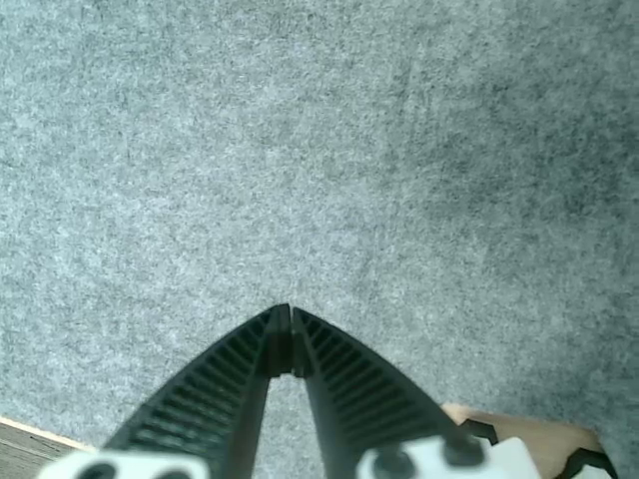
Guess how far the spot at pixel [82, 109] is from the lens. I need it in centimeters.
24.8 centimetres
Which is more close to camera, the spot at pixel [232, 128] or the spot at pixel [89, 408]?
the spot at pixel [232, 128]
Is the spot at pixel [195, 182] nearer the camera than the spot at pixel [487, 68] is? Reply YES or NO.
NO
